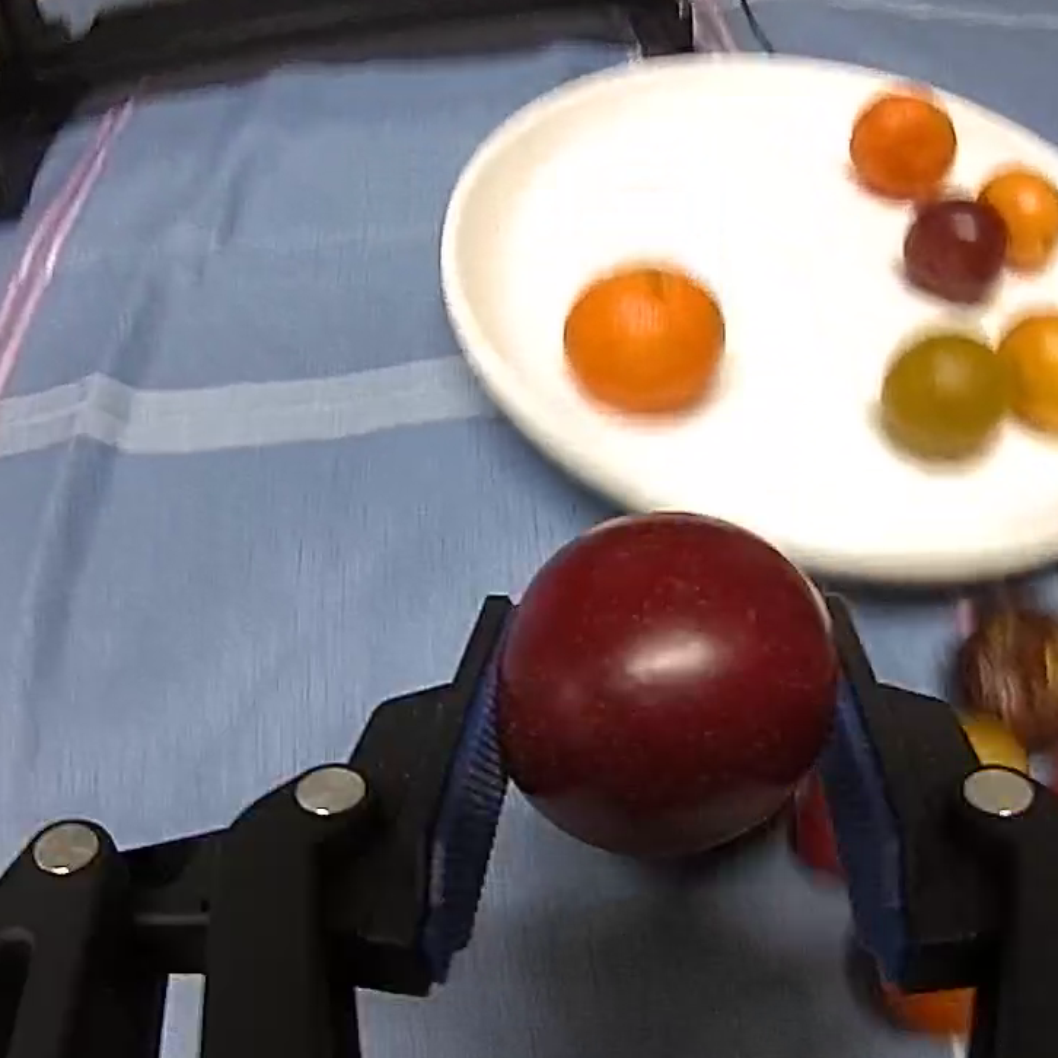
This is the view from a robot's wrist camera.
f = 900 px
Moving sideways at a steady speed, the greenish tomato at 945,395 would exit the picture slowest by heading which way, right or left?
left
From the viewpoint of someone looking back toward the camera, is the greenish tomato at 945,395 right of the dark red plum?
no
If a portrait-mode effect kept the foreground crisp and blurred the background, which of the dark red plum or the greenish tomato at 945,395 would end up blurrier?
the greenish tomato
